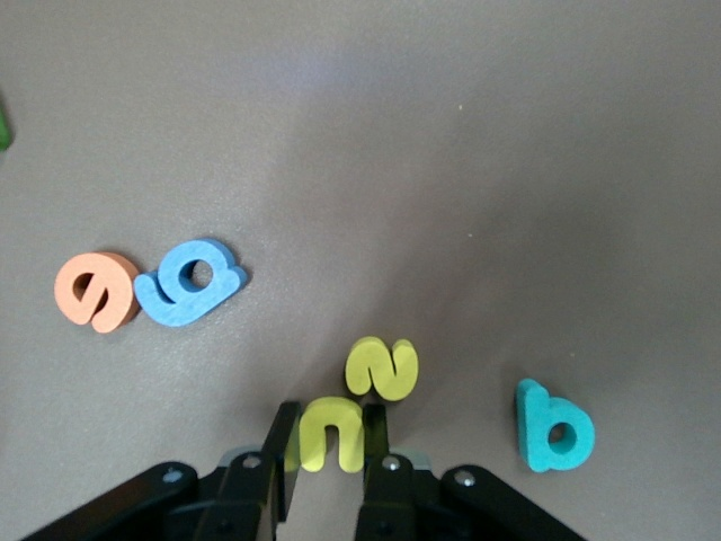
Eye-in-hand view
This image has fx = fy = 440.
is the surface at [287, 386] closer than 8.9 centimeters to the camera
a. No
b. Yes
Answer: a
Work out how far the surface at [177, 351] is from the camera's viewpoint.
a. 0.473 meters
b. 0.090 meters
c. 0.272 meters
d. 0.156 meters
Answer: d
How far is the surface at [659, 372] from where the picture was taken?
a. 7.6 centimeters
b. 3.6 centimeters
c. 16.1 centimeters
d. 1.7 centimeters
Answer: c
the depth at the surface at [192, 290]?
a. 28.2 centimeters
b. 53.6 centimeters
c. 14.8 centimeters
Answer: c
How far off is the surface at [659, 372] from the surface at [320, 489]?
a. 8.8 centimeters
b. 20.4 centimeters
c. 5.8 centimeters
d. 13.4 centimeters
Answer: d
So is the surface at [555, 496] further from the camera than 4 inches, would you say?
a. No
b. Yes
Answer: b
